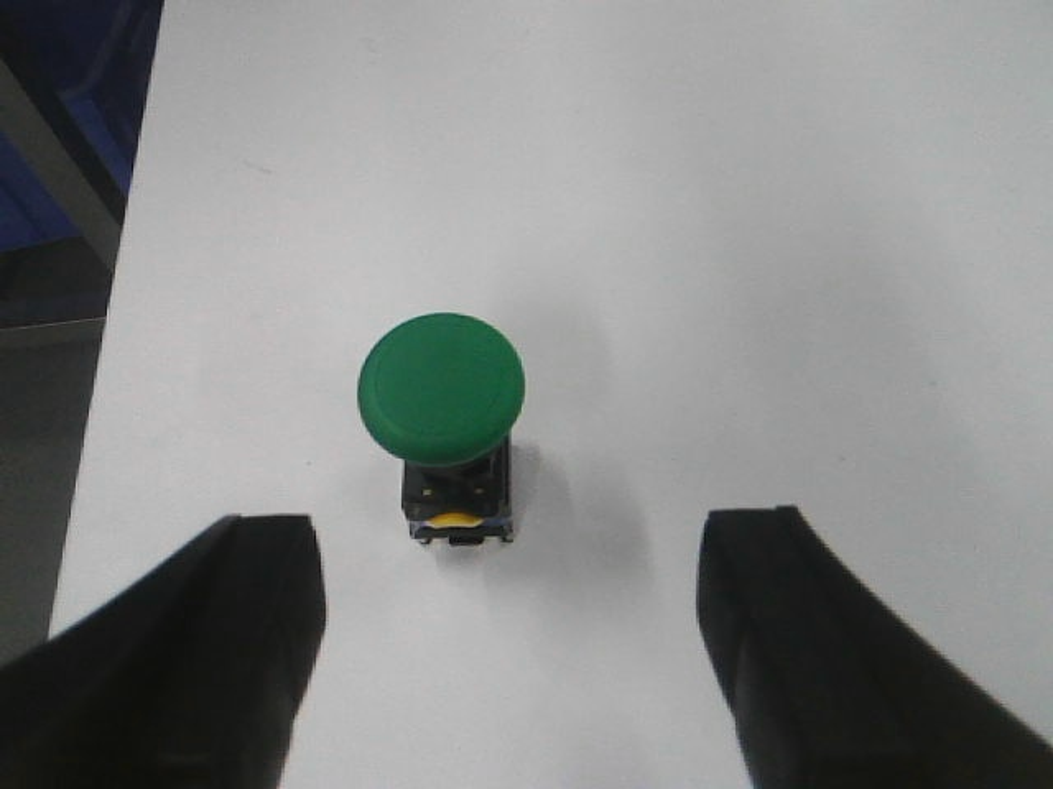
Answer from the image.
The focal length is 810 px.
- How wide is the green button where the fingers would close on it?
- 0.037 metres
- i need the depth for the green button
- 0.184 metres
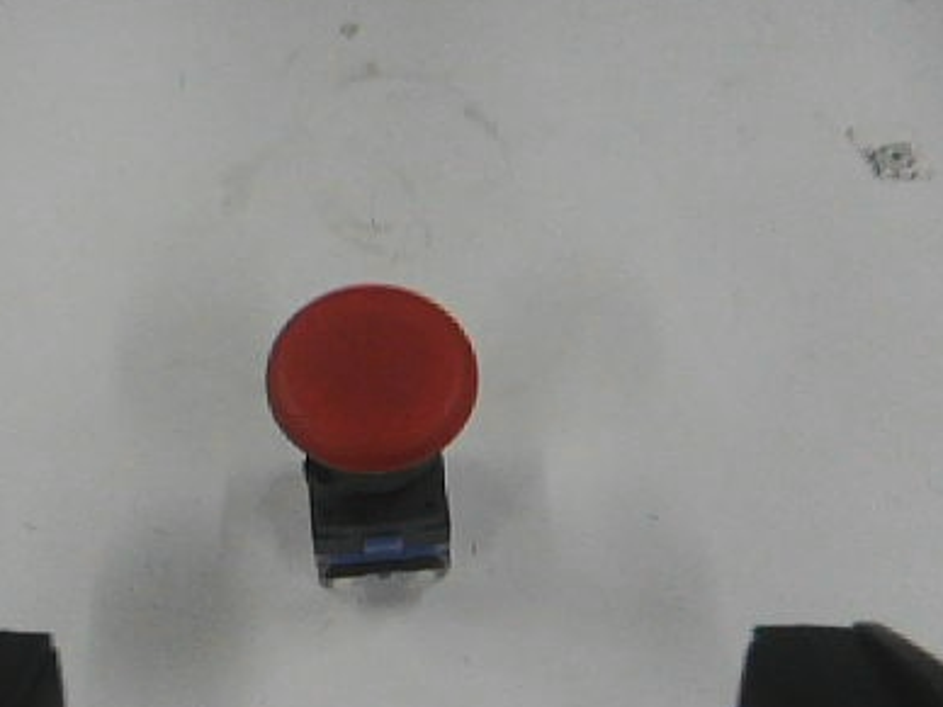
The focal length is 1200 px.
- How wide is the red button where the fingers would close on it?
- 0.036 metres
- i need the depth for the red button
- 0.208 metres
